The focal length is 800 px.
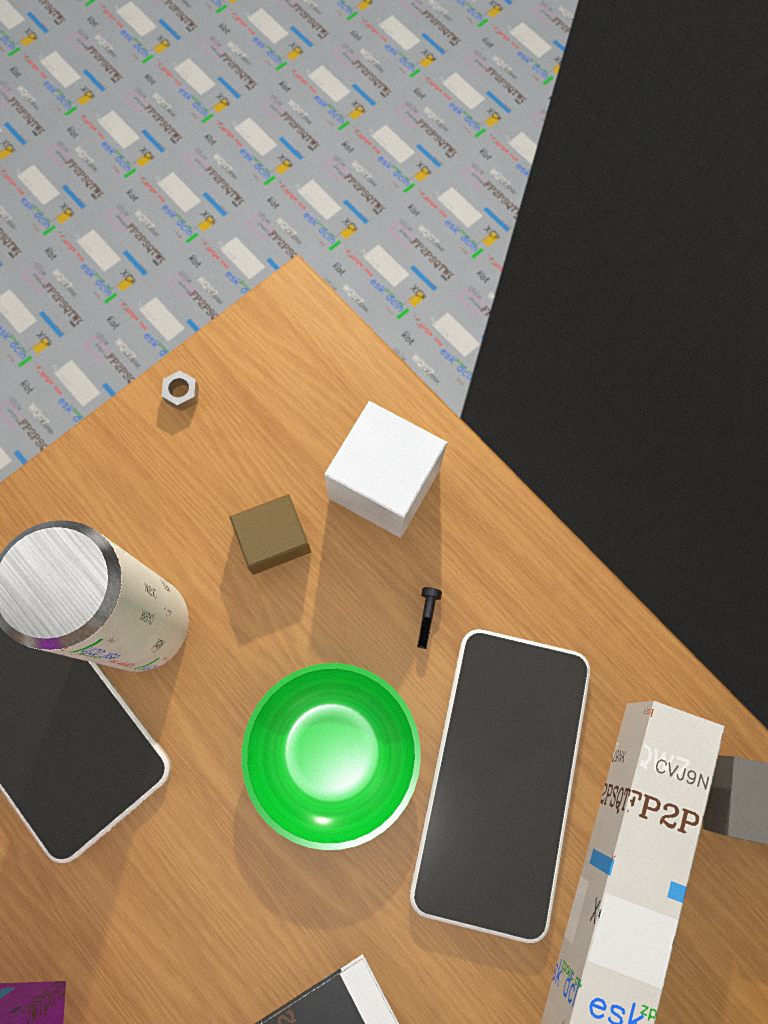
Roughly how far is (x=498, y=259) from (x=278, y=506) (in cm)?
115.7

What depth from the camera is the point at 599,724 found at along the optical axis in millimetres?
440

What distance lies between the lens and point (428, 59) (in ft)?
5.210

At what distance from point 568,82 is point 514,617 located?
1.359 feet

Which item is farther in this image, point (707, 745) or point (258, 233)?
point (258, 233)

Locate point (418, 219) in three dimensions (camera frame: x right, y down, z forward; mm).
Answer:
(64, -543, 1493)

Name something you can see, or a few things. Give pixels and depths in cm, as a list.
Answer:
- can (88,599): 32.0 cm
- cube (384,469): 42.6 cm

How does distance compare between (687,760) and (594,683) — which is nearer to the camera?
(687,760)

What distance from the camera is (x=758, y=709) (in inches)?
44.56

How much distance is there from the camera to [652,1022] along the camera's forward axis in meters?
0.363

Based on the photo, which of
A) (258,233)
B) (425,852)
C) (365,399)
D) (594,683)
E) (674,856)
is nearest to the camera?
(674,856)

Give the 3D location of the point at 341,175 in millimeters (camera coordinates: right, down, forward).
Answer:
(-80, -634, 1515)

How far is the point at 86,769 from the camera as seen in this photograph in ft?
1.386

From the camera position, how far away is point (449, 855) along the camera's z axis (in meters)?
0.414

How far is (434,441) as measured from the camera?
0.431 meters

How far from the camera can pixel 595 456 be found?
99.2 centimetres

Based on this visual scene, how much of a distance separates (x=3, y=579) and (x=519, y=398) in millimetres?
819

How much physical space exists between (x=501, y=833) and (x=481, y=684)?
7.6cm
